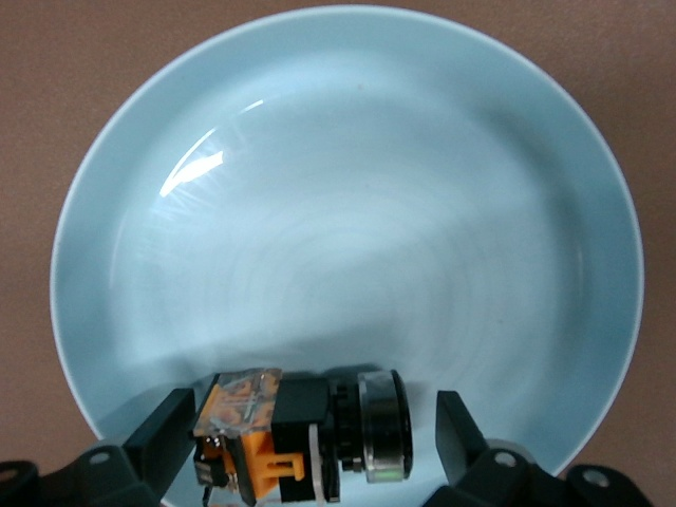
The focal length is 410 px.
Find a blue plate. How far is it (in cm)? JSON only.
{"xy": [343, 185], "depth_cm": 13.6}
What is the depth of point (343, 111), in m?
0.129
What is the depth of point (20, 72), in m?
0.126
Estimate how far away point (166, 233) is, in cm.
13.6
